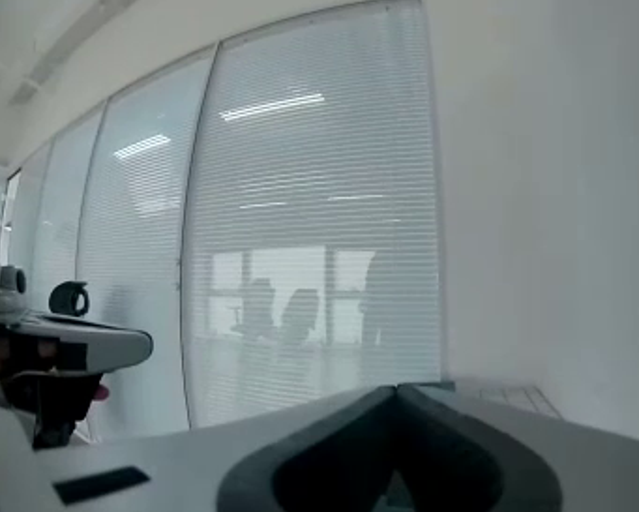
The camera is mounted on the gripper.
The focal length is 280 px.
Checking: how far is the spot at pixel (x=274, y=109) from my camera right now, in centimeters? A rough figure will do. Reply in plain English.
From the lens, the spot at pixel (x=274, y=109) is about 112 cm away.
Say the depth of the spot at pixel (x=289, y=160). Report lengths in centimeters. A rough figure will do. Reply in plain English.
Seen from the camera, the spot at pixel (x=289, y=160) lies at a depth of 106 cm.
Estimate the true distance between the spot at pixel (x=246, y=68) and the spot at pixel (x=463, y=287). Report lengths in centimeters. A rough figure will do. Reply in plain English.
distance from the spot at pixel (x=246, y=68) to the spot at pixel (x=463, y=287) is roughly 134 cm
Camera-to-spot at pixel (x=493, y=92) range, in centimeters? A rough figure will do. Reply in plain English.
The spot at pixel (x=493, y=92) sits 76 cm from the camera.
What's the depth of the spot at pixel (x=465, y=391) in this frame, in centimeters? A rough figure will do. Reply in plain English.
The distance from the camera to the spot at pixel (x=465, y=391) is 73 cm.
